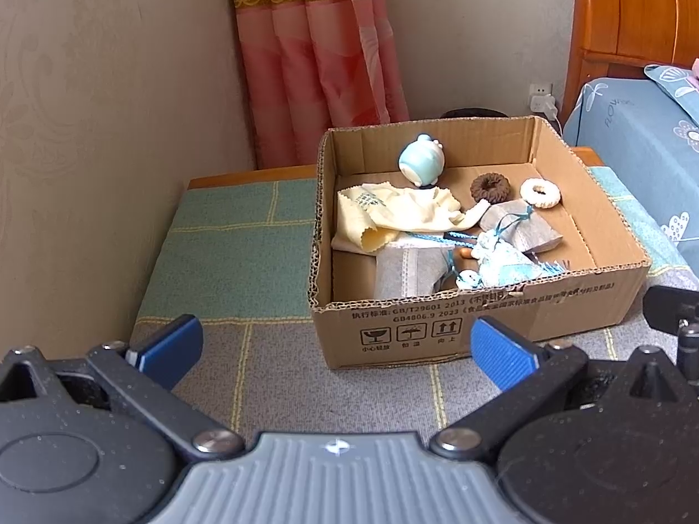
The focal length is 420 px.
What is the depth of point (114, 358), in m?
0.084
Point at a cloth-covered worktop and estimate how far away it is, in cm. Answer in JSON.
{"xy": [242, 249], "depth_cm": 42.3}
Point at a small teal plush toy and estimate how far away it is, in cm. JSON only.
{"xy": [420, 159], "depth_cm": 43.0}
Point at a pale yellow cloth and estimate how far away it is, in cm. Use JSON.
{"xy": [398, 209], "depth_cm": 39.4}
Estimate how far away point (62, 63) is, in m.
0.275
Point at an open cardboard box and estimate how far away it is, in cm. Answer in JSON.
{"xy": [504, 304], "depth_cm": 25.9}
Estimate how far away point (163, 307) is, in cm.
37.1
